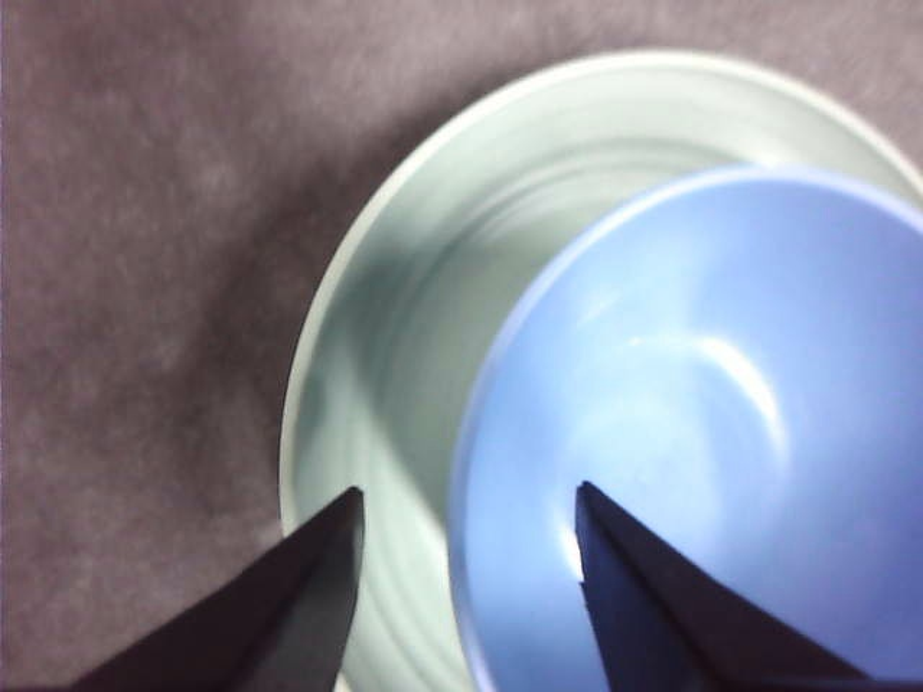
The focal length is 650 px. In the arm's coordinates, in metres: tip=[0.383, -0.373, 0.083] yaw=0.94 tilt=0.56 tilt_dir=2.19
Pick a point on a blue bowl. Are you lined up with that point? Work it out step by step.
Blue bowl: pixel (713, 361)
Going straight down, the gripper lands at: (477, 504)
Error right in the picture ~ 0.074 m
Error up in the picture ~ 0.034 m
Picture right, in the arm's axes = (cos(yaw), sin(yaw)) = (cos(0.94), sin(0.94)) = (0.590, 0.808)
Picture up, in the arm's axes = (-sin(yaw), cos(yaw)) = (-0.808, 0.590)
Move = error right * picture right + error up * picture up = 0.074 * (0.590, 0.808) + 0.034 * (-0.808, 0.590) = (0.016, 0.080) m
Target = tip + move = (0.383, -0.373) + (0.016, 0.080) = (0.399, -0.293) m
Length of the move = sqrt(0.016**2 + 0.080**2) = 0.082 m
Lined up (within 0.02 m)? 0.082 >= 0.02, so no
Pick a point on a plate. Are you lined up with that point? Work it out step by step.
Plate: pixel (434, 263)
Going straight down, the gripper lands at: (477, 504)
Error right in the picture ~ -0.004 m
Error up in the picture ~ 0.056 m
Picture right, in the arm's axes = (cos(yaw), sin(yaw)) = (cos(0.94), sin(0.94)) = (0.590, 0.808)
Picture up, in the arm's axes = (-sin(yaw), cos(yaw)) = (-0.808, 0.590)
Move = error right * picture right + error up * picture up = -0.004 * (0.590, 0.808) + 0.056 * (-0.808, 0.590) = (-0.048, 0.030) m
Target = tip + move = (0.383, -0.373) + (-0.048, 0.030) = (0.335, -0.343) m
Length of the move = sqrt((-0.048)**2 + 0.030**2) = 0.057 m
Lined up (within 0.02 m)? 0.057 >= 0.02, so no
